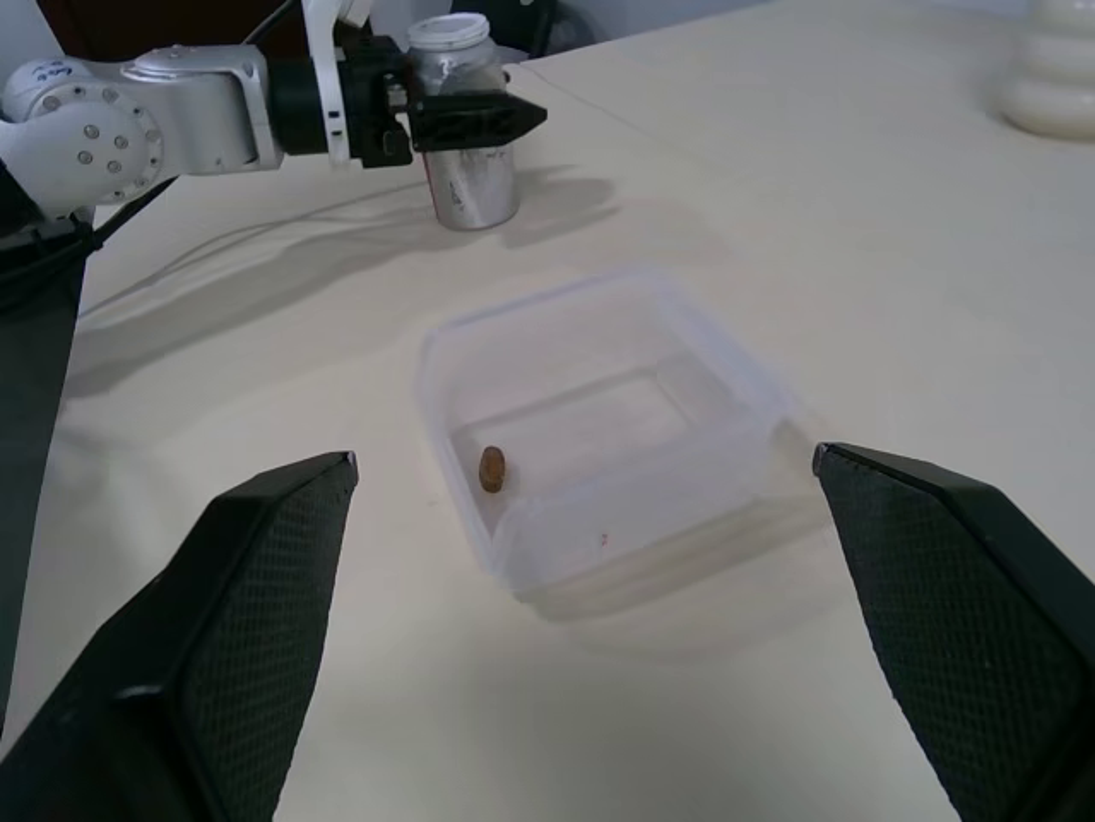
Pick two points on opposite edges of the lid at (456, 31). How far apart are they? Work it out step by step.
True size ≈ 4.3 cm
Endpoints: (410, 37), (488, 27)
Size in the image = sqrt((488 - 410)^2 + (37 - 27)^2) = 79 px
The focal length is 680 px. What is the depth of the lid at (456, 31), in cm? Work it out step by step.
Distance = focal length * true size / size in the image = 680 * 4.3 / 79 = 37.0 cm
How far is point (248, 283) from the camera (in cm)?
41.8
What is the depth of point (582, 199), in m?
0.449
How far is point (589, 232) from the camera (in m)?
0.415
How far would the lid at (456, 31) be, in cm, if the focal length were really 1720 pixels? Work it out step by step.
Distance = focal length * true size / size in the image = 1720 * 4.3 / 79 = 93.6 cm
